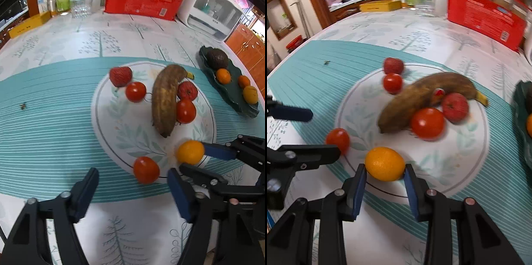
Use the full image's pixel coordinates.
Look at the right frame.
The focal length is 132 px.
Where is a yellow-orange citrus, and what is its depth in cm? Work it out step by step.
Position in the image: (384, 164)
Edge pixels: (364, 161), (405, 167)
Apparent span = √((405 - 364)² + (167 - 161)²) = 41 px
Actual span ≈ 3.6 cm
Distance = focal length × actual span / apparent span = 132 × 3.6 / 41 = 11.6 cm
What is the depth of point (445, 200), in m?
0.067
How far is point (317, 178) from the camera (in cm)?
13.6
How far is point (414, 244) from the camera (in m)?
0.094
